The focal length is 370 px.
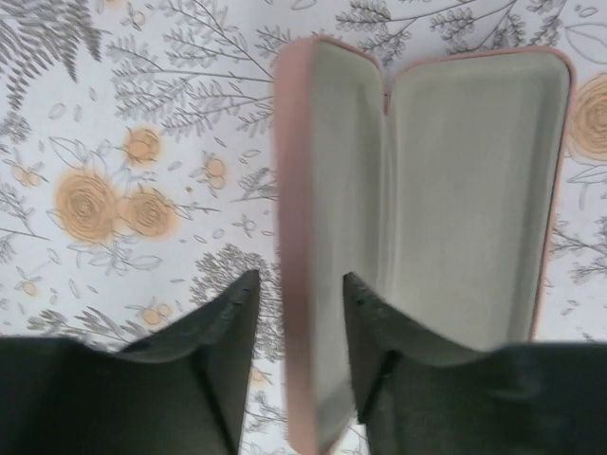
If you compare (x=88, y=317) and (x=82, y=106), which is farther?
(x=88, y=317)

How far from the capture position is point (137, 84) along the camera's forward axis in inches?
7.86

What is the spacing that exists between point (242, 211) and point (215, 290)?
52 mm

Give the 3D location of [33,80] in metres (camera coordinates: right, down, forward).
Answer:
(-0.156, -0.087, 0.210)

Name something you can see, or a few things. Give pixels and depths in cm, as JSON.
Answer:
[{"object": "open pink case", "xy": [455, 190], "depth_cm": 18.3}]

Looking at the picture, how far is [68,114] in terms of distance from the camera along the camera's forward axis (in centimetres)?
21.1

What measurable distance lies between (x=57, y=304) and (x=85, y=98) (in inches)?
5.41

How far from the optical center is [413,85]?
0.577ft

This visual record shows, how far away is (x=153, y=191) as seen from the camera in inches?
8.41

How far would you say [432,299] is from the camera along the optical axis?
19.7cm

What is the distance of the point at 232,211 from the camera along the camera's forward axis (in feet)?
0.682

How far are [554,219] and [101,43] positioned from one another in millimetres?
252

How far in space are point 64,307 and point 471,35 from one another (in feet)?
0.940

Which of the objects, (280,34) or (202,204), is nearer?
(280,34)

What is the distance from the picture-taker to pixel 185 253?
219mm

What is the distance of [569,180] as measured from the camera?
0.174 m

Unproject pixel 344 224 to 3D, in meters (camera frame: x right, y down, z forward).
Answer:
(0.018, -0.003, 0.171)

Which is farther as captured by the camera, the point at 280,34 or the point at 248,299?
the point at 280,34
